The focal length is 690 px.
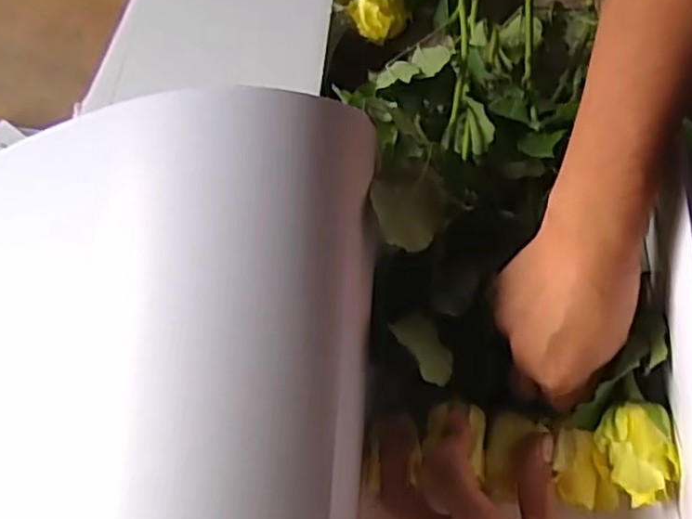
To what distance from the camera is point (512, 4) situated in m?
0.594

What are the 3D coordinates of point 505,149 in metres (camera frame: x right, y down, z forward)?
(0.101, -0.069, 0.421)

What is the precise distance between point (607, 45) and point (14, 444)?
1.076 feet

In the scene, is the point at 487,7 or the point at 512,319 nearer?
the point at 512,319

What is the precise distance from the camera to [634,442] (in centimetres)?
33.3

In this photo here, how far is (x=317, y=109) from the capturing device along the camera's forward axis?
0.343 meters

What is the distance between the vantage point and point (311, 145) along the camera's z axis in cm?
34.2

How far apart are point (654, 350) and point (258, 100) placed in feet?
0.758

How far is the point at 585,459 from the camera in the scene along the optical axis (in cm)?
35.2

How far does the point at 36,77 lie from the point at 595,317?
0.539 metres

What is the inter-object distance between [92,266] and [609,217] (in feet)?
0.812

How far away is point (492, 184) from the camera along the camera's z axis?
16.68 inches

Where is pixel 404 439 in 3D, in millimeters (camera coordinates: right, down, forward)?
(33, 93, 376)

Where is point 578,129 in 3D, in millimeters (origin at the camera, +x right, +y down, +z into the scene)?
(112, -63, 317)

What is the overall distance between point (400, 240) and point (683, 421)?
0.520ft

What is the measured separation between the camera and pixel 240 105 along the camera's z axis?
1.114 feet

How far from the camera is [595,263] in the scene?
1.027ft

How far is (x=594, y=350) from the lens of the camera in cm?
32.3

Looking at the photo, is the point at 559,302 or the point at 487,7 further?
the point at 487,7

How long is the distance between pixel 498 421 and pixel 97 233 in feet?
0.742
